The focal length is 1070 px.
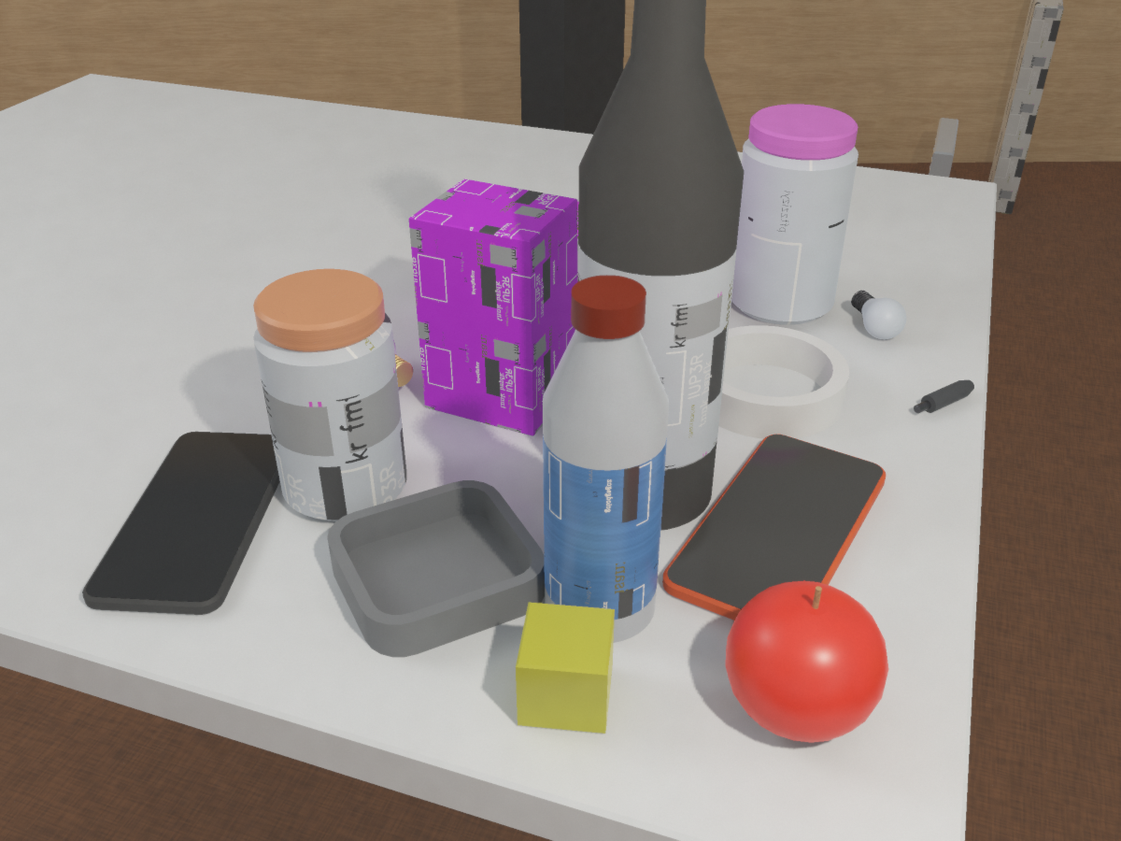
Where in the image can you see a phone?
[189, 527]

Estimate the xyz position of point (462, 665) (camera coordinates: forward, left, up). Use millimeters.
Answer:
(490, 45, -112)

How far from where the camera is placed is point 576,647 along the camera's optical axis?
1.470 feet

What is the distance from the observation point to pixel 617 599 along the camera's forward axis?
0.49 metres

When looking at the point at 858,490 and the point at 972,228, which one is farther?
the point at 972,228

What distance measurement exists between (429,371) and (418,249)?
8.1cm

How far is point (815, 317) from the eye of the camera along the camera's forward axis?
2.451ft

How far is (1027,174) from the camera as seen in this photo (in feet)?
9.67

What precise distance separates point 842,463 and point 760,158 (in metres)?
0.22

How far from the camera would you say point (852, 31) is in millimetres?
2812

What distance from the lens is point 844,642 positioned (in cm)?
42.4

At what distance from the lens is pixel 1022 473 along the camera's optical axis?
182.9cm

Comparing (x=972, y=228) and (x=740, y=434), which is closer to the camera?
(x=740, y=434)

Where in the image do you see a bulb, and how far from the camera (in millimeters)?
(880, 315), 717 millimeters

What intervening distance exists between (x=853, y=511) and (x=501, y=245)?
0.24 metres

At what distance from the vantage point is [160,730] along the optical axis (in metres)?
1.38

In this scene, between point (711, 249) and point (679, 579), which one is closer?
point (711, 249)

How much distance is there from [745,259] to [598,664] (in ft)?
1.25

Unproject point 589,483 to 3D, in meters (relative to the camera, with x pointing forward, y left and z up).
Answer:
(0.449, -0.012, -0.026)
